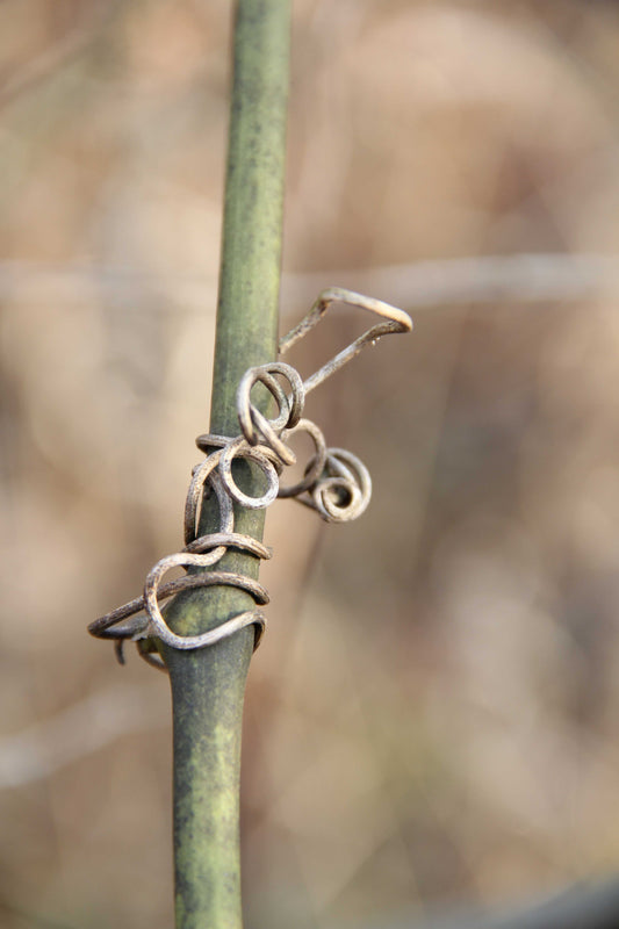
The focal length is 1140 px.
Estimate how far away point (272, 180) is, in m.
0.113
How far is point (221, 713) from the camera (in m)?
0.097
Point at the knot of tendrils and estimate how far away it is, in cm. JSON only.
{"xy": [217, 480], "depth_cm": 10.4}
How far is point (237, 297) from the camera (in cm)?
11.0
